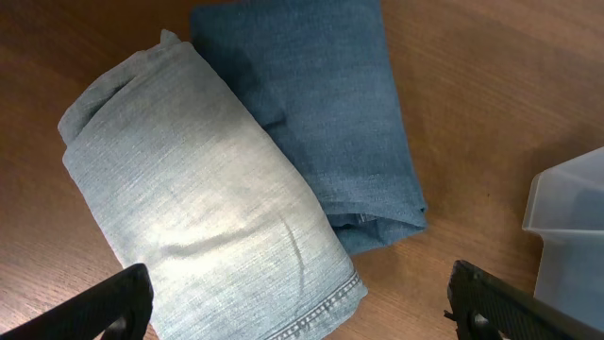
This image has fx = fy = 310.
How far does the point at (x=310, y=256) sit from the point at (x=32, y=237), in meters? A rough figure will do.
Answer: 0.26m.
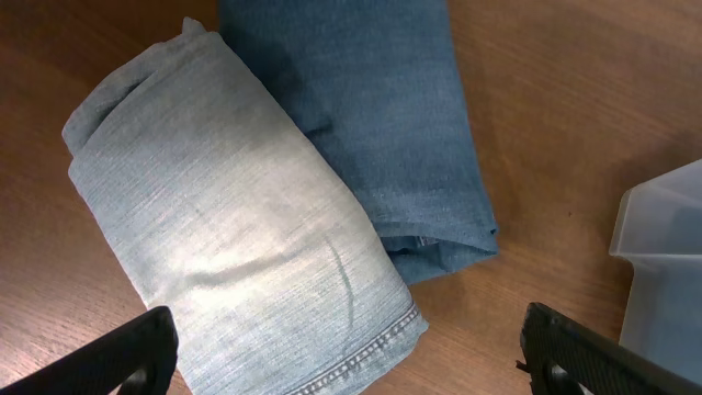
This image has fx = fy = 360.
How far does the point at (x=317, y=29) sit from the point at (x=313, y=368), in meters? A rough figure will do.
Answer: 0.24m.
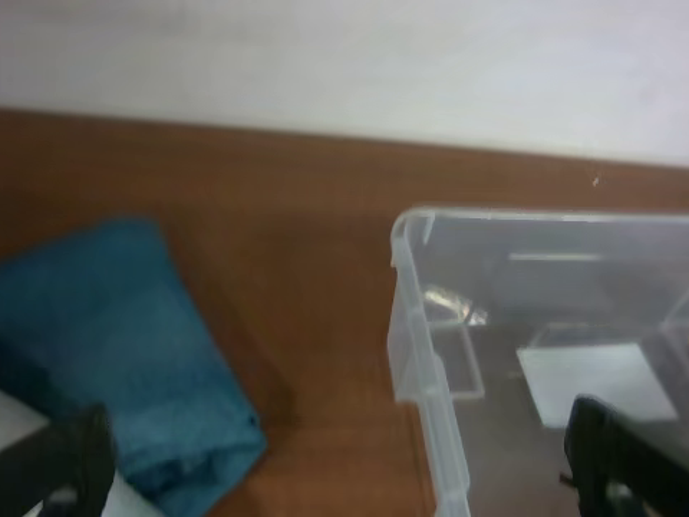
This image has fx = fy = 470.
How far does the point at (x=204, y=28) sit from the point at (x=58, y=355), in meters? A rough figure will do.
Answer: 0.38m.
